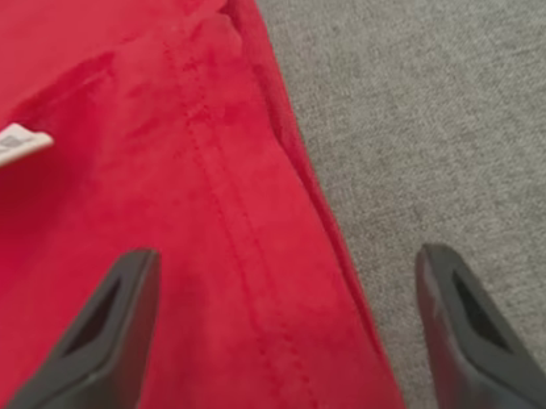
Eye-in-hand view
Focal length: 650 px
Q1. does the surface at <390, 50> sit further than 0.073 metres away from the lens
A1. Yes.

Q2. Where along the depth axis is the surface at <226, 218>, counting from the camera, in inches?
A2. ~5.8 inches.

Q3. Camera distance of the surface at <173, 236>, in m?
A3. ~0.152 metres.

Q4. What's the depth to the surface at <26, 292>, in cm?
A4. ~15.7 centimetres.

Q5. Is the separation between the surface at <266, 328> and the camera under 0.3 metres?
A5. Yes.

